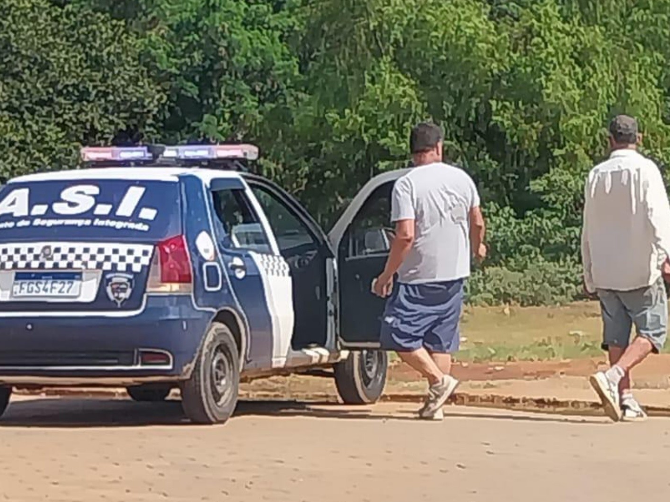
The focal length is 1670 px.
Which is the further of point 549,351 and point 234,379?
point 549,351

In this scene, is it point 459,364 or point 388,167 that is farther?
point 388,167

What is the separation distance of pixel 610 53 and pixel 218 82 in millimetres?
11936

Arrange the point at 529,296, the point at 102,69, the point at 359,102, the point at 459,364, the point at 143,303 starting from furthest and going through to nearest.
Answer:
the point at 102,69, the point at 359,102, the point at 529,296, the point at 459,364, the point at 143,303

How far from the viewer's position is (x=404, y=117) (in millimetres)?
30254

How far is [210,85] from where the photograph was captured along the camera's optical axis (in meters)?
39.3

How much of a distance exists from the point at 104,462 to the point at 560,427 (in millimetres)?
2841

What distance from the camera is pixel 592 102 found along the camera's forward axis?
2925 centimetres

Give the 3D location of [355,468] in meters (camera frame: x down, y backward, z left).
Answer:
(1.05, -8.03, -0.10)

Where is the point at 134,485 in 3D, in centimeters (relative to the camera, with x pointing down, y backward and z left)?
(107, -760, 91)

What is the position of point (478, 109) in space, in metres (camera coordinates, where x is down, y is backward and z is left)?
(-2.62, -30.72, -2.65)

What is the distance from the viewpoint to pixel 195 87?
129 ft

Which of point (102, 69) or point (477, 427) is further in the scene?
point (102, 69)

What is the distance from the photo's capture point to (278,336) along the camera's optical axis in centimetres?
1054

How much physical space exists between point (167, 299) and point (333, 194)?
25.1 meters

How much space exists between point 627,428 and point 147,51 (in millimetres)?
30429

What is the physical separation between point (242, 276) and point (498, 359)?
22.3 ft

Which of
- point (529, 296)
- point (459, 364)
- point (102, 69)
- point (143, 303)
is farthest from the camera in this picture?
point (102, 69)

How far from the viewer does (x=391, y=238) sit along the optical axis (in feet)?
35.5

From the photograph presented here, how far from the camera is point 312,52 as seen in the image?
33.8 meters

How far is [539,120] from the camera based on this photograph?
97.9ft

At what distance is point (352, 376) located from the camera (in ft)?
38.1

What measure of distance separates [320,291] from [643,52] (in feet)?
69.4
